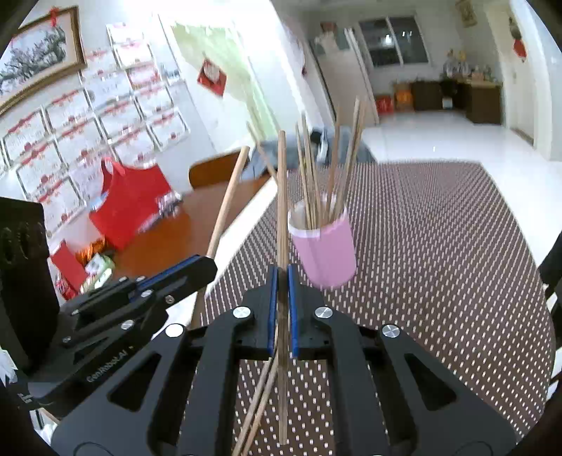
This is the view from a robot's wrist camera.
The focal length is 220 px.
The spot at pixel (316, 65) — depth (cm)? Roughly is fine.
About 283 cm

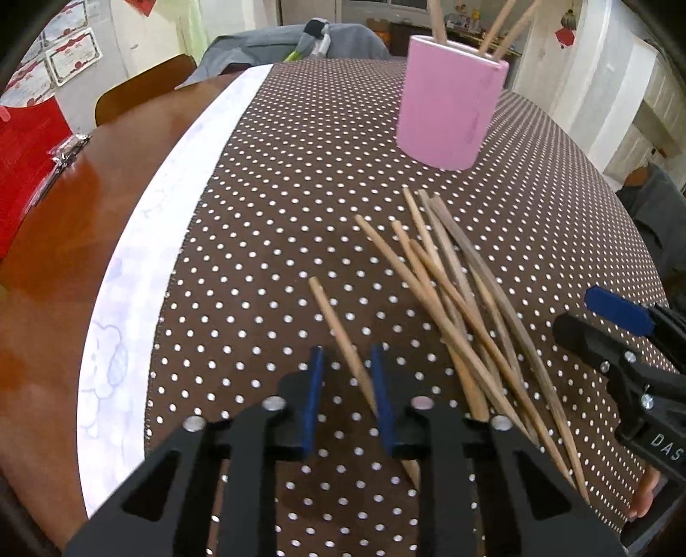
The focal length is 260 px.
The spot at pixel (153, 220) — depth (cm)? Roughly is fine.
About 17 cm

